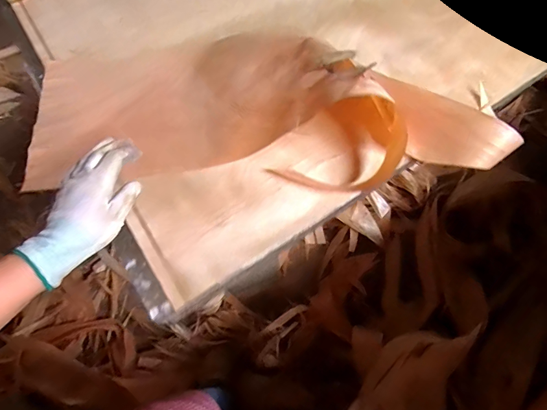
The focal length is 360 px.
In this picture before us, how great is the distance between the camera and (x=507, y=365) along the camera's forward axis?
3.450 ft

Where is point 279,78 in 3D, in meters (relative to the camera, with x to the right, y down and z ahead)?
(0.010, -0.200, 0.573)

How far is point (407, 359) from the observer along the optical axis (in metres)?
0.91

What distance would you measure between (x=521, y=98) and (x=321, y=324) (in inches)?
57.32

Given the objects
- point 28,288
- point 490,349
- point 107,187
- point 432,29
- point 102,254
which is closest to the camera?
point 28,288

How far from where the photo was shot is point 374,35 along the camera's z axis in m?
0.72

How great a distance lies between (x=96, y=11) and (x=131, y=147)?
52.7 centimetres

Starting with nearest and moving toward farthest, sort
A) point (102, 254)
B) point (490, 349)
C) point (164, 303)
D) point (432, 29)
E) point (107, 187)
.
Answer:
point (107, 187)
point (164, 303)
point (432, 29)
point (490, 349)
point (102, 254)

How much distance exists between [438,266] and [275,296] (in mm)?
587

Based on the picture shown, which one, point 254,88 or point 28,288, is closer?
point 28,288

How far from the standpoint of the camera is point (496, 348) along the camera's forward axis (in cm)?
114.0

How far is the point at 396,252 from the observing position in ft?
4.60

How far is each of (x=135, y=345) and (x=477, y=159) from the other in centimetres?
113.6

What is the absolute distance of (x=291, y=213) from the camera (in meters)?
0.57

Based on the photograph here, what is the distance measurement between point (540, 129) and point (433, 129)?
4.318ft

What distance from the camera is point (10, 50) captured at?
1991 millimetres

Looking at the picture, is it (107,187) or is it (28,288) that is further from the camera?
(107,187)

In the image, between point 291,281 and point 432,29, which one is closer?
point 432,29

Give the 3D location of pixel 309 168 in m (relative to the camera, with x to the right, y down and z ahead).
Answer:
(0.059, -0.060, 0.589)

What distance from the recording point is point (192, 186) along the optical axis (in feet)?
1.91

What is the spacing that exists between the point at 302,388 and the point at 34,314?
3.069 feet

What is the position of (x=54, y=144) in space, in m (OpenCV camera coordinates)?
(-0.382, -0.106, 0.631)

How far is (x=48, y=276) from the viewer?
35.3 cm
